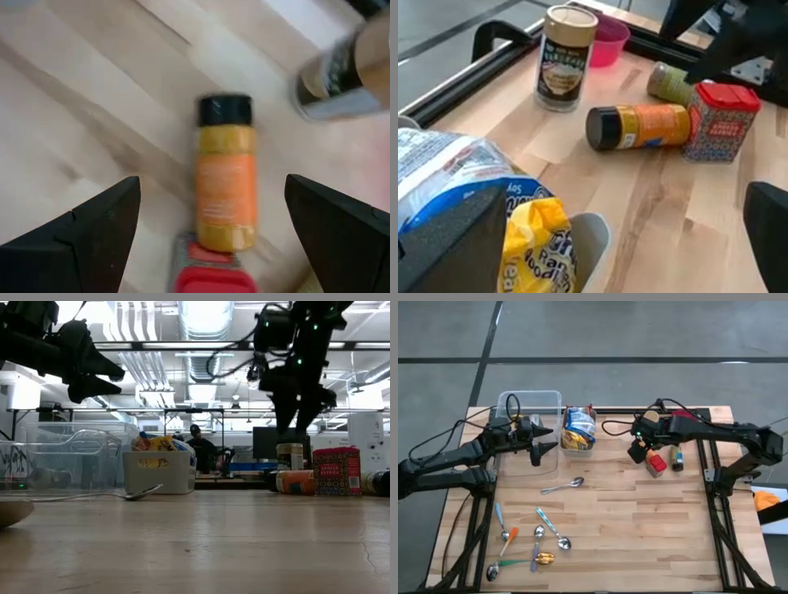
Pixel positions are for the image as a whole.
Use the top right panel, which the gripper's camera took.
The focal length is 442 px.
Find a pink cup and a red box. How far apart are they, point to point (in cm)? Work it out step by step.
Pink cup: at (611, 41), depth ≈ 67.7 cm
Red box: at (723, 120), depth ≈ 47.2 cm
Gap in the image plane ≈ 16.5 cm
Depth gap = 67.7 - 47.2 = 20.5 cm
Distance = √(gap in the image plane² + depth gap²) = √(16.5² + 20.5²) = 26.3 cm
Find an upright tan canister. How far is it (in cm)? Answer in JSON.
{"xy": [565, 57], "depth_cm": 48.8}
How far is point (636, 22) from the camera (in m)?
0.806
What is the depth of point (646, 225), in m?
0.404
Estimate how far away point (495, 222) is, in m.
0.096
